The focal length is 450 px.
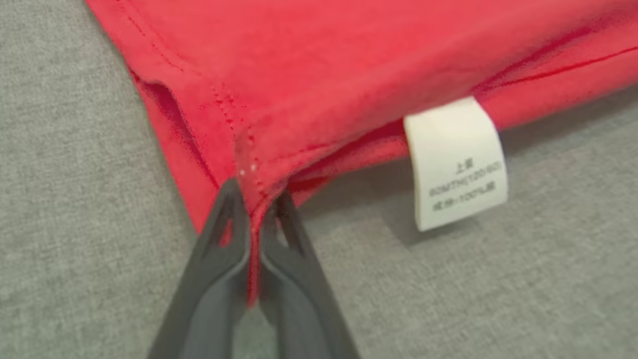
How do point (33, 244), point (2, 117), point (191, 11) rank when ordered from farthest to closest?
point (191, 11) → point (2, 117) → point (33, 244)

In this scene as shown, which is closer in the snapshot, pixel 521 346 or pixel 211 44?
pixel 521 346

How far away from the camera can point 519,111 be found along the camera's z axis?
0.142 meters

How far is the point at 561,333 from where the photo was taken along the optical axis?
12.5 cm

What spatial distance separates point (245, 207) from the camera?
0.302 feet

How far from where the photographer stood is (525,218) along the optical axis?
5.60 inches

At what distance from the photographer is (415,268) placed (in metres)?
0.126

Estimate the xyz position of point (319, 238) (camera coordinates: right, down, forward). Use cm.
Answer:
(0.0, 1.6, 12.5)

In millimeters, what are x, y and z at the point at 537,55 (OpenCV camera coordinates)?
(67, -39, 150)

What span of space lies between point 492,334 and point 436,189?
40 millimetres

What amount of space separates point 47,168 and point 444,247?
0.117 metres

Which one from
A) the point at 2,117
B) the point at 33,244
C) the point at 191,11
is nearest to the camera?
the point at 33,244

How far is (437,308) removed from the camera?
4.77 inches

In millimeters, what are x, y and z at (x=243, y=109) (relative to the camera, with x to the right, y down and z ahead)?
(-22, -21, 126)

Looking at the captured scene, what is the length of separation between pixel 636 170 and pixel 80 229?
175 mm

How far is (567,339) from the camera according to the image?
12.5 centimetres

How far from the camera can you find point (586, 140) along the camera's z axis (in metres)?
0.165

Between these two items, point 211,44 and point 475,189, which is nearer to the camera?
point 475,189

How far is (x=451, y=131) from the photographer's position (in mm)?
118

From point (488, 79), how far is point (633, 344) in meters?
0.080

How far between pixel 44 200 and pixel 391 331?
100 millimetres
